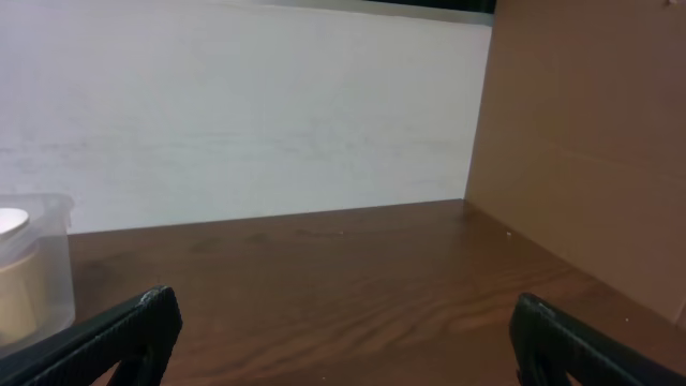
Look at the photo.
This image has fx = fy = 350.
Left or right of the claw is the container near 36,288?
left

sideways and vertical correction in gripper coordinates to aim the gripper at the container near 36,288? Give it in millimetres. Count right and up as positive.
-273, -137

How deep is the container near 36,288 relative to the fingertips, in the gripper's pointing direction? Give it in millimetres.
171

